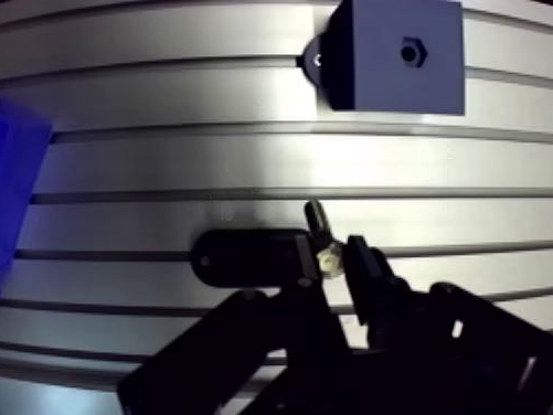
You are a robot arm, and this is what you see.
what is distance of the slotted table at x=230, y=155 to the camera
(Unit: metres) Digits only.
0.315
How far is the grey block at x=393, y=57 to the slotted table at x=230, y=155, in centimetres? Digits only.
14.1
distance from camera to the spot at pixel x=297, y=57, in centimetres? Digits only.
30.5
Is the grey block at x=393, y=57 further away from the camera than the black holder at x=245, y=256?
no
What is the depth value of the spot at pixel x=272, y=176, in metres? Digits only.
0.320
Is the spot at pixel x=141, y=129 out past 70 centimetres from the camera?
no
